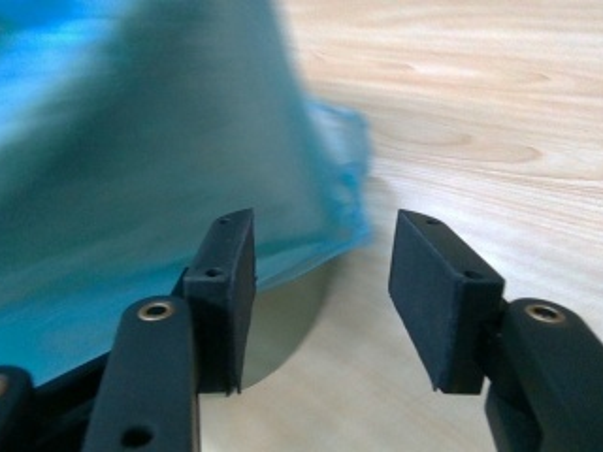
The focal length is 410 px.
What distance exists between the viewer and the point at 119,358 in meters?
0.059

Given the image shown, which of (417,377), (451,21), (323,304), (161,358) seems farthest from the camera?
(451,21)

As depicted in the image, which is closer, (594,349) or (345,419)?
(594,349)

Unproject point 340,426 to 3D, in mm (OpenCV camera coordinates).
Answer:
(20, 104, 213)

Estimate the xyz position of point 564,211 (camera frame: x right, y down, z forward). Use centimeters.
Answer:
(14.3, -0.8, 22.9)

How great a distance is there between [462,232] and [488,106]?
0.101m

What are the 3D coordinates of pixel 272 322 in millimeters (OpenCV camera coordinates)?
(-18, 60, 254)

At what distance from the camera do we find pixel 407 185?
277 millimetres

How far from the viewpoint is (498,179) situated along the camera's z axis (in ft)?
0.834

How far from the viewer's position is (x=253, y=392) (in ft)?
0.788

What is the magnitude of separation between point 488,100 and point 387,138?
0.237 feet

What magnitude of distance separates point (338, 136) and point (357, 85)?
60 millimetres

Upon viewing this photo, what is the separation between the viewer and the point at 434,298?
8.4 cm

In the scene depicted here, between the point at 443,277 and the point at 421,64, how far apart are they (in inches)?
11.77

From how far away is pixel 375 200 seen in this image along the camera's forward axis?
0.281m

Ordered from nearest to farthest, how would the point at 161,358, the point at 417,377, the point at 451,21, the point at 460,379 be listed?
the point at 161,358 < the point at 460,379 < the point at 417,377 < the point at 451,21

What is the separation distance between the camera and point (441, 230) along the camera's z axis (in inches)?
3.70

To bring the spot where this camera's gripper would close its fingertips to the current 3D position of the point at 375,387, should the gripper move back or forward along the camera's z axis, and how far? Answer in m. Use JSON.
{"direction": "forward", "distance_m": 0.104}

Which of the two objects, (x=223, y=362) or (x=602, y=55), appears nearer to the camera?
(x=223, y=362)

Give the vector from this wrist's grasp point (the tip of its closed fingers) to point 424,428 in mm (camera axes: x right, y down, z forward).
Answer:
(56, 89, 86)

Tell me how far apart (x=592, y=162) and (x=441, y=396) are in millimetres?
157

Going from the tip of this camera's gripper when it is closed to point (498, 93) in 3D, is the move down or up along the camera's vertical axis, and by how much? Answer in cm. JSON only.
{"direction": "up", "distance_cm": 10.1}

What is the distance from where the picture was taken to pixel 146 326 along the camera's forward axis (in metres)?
0.067

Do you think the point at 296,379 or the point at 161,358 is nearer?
the point at 161,358

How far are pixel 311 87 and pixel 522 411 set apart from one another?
347 mm

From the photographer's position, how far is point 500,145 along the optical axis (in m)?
0.266

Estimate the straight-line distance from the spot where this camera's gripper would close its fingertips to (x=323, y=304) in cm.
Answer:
14.7
